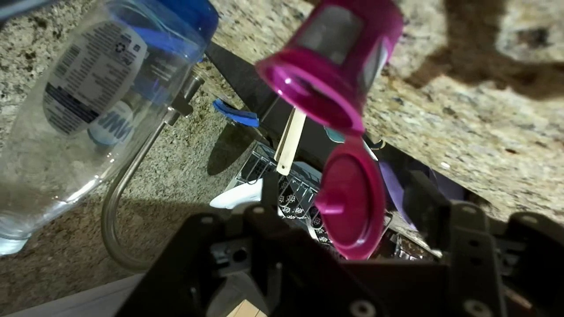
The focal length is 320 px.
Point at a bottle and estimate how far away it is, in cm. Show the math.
Position in the image: (93, 109)
Opposite edges: (38, 80), (136, 151)
Size in the image = sqrt((136 - 38)**2 + (151 - 80)**2) = 121 px
True size ~ 8.7 cm
Depth = focal length * true size / size in the image = 320 * 8.7 / 121 = 23.0 cm
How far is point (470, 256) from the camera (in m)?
0.089
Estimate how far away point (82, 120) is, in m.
0.214
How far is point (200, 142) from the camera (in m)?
0.915
